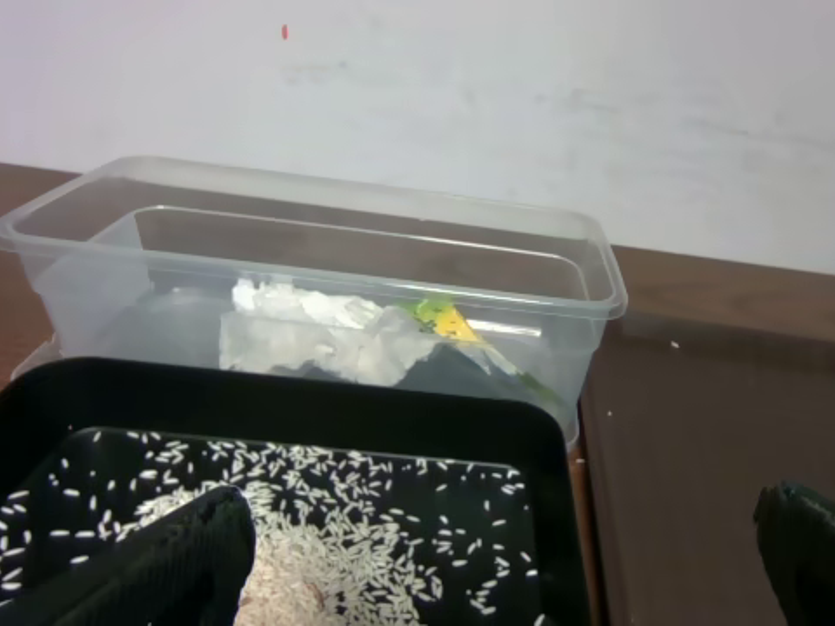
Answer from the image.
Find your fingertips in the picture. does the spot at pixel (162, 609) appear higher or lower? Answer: Lower.
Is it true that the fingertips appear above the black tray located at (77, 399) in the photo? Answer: No.
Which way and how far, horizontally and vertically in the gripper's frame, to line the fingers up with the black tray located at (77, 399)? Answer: Left: 8.7 inches, then down: 3.8 inches.
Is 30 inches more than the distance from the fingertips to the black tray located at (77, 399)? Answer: Yes.
